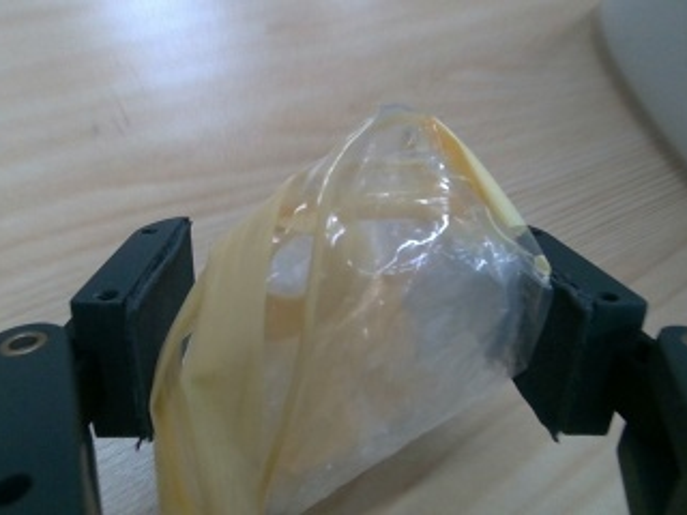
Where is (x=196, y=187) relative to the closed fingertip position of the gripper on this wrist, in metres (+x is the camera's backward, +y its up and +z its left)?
(-0.033, 0.029, 0.049)

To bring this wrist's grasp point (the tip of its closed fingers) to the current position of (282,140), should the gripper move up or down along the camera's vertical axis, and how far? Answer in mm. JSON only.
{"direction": "up", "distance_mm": 47}

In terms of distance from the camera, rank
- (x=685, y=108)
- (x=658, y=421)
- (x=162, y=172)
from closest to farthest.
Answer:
(x=658, y=421) → (x=162, y=172) → (x=685, y=108)

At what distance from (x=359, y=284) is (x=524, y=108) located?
0.477 ft

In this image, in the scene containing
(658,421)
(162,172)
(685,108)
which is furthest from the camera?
(685,108)

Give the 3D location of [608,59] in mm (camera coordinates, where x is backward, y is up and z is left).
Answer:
(-216, 89, -117)

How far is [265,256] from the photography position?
3.17 inches

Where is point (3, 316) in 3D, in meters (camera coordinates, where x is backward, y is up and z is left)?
(-0.116, -0.016, 0.091)

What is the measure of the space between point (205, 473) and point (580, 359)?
6.5 centimetres

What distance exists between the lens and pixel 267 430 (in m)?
0.07

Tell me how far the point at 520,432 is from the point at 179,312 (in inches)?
3.65

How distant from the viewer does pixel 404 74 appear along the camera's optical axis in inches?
7.46

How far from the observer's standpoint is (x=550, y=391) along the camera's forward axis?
0.286 feet

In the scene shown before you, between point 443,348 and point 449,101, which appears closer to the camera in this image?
point 443,348

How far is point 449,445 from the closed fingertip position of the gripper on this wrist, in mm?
49

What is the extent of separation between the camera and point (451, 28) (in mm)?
210

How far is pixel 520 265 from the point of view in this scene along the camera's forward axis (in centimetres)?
8.5

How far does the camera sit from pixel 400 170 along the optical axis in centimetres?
9.2

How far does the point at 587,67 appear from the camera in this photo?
21.0cm

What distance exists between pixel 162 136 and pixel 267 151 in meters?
0.04

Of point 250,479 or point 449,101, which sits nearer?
point 250,479

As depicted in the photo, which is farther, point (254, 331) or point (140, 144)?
point (140, 144)

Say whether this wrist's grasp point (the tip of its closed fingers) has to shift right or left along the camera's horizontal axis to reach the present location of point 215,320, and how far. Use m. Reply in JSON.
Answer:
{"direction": "left", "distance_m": 0.023}

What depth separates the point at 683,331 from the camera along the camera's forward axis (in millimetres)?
76

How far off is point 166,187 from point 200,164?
14 millimetres

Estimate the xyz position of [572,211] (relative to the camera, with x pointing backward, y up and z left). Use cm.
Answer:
(-16.7, 1.6, -7.8)

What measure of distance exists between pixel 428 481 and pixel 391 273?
6.3cm
